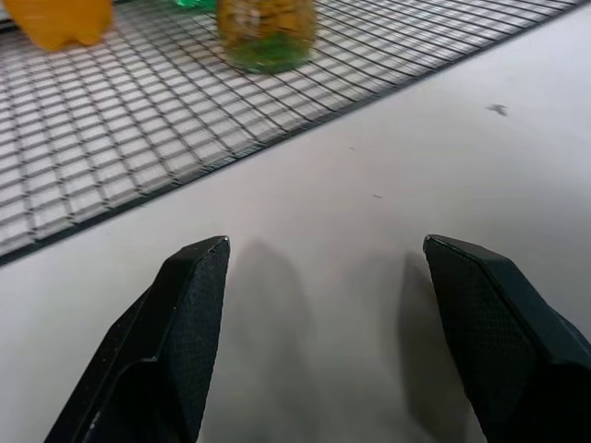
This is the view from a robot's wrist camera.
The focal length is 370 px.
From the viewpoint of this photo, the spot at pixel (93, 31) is 255 millimetres away.
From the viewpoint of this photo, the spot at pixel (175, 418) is 64 millimetres away.
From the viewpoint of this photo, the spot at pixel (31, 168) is 159 millimetres away.
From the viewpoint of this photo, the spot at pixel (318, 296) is 103 millimetres away.
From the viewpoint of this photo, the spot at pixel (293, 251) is 115 millimetres away.
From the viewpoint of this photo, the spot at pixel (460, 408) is 82 millimetres away.
